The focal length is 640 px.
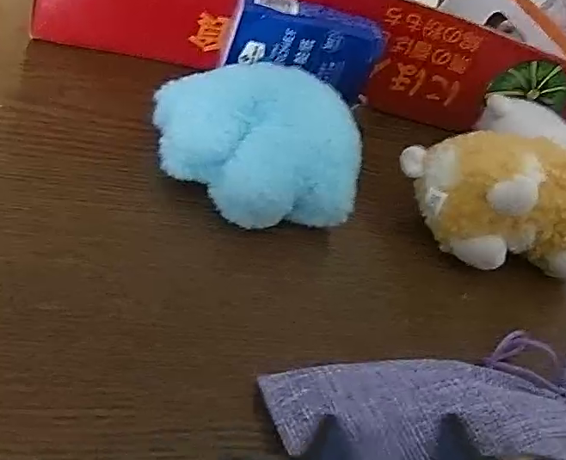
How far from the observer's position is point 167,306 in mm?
204

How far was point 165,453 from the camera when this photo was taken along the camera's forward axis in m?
0.164

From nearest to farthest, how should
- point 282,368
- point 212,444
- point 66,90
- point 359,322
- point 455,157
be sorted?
point 212,444 < point 282,368 < point 359,322 < point 455,157 < point 66,90

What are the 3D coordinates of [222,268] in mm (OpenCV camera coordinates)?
(-21, 13, 225)

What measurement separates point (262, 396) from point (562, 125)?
0.218 meters

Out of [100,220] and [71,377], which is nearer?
[71,377]

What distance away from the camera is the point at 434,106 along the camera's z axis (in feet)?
1.160

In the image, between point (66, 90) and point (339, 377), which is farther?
point (66, 90)

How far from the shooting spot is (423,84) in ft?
1.128

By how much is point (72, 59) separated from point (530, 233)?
9.10 inches

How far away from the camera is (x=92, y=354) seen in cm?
18.1

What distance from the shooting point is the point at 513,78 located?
1.129ft

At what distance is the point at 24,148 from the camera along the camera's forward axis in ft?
0.794

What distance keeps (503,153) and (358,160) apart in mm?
60

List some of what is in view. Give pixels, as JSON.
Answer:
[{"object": "purple pouch", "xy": [423, 456]}]

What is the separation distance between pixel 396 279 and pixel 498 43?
16.2 cm

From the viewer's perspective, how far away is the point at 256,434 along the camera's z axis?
0.176m

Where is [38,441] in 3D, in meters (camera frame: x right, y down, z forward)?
(-0.066, 0.053, 0.154)
